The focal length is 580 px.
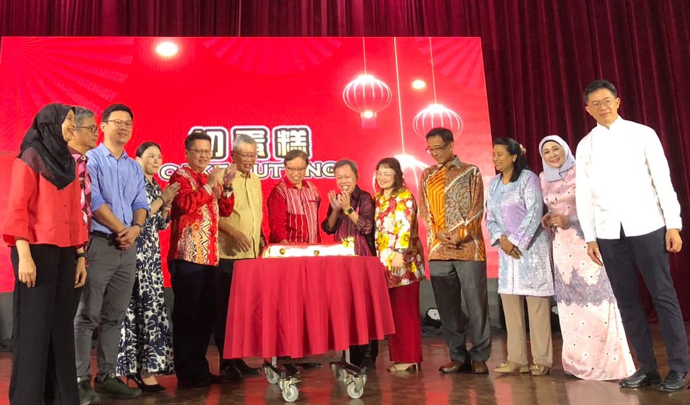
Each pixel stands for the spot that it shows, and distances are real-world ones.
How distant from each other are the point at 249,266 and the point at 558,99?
485 centimetres

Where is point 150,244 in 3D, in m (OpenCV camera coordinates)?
(-1.04, 0.23, 3.11)

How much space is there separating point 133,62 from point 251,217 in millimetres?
2641

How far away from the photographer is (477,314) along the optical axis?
11.3ft

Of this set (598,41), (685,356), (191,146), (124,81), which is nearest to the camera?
(685,356)

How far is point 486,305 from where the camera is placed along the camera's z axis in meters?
3.47

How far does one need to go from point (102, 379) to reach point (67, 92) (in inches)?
134

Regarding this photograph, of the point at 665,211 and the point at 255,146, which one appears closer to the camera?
the point at 665,211

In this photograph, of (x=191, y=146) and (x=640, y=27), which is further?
(x=640, y=27)

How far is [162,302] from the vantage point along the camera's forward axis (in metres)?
3.12

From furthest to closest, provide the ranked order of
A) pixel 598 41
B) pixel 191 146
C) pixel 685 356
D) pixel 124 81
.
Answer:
pixel 598 41
pixel 124 81
pixel 191 146
pixel 685 356

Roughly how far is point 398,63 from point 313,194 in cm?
239

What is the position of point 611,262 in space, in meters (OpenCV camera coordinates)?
(1.31, 0.30, 2.85)

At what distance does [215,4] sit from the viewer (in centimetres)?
625

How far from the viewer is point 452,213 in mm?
3506

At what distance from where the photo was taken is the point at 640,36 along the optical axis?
6535mm

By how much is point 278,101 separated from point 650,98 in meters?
4.18

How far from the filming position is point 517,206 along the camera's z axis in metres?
3.34

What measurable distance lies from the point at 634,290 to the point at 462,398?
100 centimetres

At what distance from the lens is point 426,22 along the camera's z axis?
641 centimetres

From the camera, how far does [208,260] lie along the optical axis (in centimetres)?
313

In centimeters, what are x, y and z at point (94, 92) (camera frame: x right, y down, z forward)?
(-231, -102, 535)

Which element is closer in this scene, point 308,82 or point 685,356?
point 685,356
